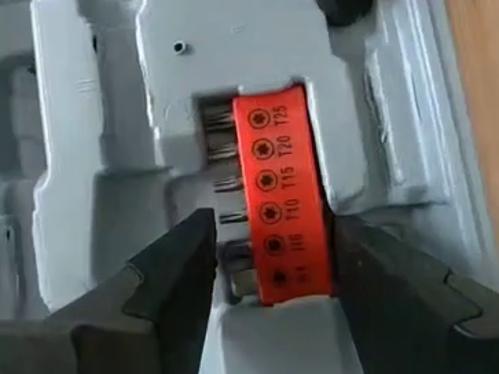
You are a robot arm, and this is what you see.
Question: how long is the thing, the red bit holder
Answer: 4.7 cm

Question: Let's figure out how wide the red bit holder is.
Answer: 1.7 cm

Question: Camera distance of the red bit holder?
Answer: 10.2 cm

